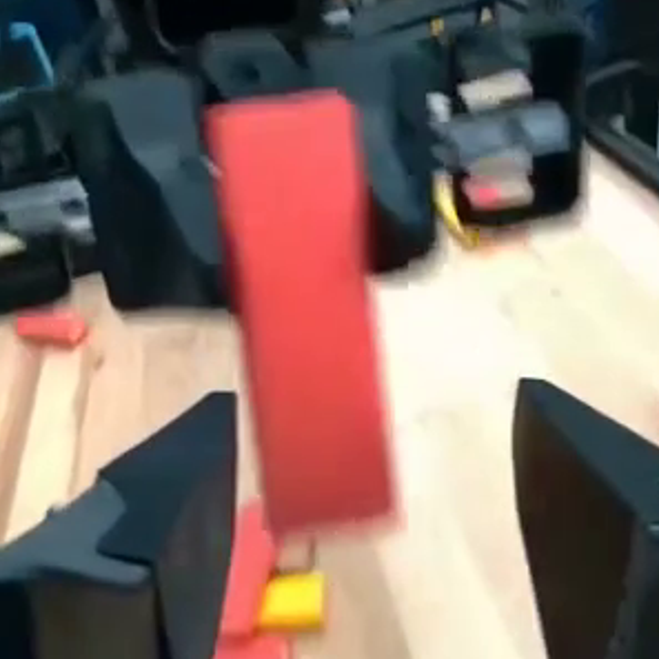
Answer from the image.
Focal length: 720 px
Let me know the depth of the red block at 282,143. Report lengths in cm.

10.9 cm.

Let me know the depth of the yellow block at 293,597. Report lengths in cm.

36.4 cm.

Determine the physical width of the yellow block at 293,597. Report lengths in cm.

3.0 cm.

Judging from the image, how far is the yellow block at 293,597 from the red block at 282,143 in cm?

31.0 cm.

